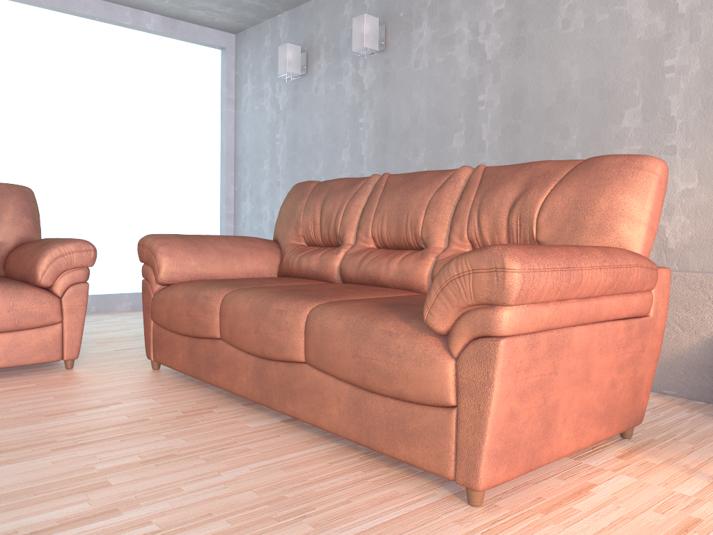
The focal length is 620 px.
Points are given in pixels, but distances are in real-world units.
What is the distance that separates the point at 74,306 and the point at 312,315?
153 centimetres

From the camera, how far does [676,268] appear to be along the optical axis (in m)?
2.80

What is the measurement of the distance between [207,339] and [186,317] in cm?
15

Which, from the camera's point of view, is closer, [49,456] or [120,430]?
[49,456]

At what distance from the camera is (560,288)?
1.51m

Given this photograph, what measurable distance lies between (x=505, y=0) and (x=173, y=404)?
108 inches

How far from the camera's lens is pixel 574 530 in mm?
1424

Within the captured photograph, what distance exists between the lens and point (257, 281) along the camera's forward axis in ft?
8.86

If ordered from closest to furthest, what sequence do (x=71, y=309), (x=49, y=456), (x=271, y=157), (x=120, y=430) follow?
1. (x=49, y=456)
2. (x=120, y=430)
3. (x=71, y=309)
4. (x=271, y=157)

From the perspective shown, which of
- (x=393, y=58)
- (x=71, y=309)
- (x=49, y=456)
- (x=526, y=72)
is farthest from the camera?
(x=393, y=58)

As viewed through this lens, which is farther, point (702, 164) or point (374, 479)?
point (702, 164)

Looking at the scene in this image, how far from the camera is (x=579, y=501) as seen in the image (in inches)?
62.3

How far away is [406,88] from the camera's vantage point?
4.04 metres

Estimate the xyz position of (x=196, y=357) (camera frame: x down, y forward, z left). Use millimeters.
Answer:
(377, 2581, 668)

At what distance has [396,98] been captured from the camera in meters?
4.11

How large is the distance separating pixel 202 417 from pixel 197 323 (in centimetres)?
45

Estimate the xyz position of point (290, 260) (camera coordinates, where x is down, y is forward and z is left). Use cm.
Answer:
(-4, 308, 33)

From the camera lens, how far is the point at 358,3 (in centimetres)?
438

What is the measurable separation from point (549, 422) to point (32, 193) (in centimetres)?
313

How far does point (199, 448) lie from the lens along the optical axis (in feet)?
6.27

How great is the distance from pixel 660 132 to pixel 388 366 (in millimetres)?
1962

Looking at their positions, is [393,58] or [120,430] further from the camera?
[393,58]

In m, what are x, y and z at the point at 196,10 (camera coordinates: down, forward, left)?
(-2.10, 5.04, 1.31)
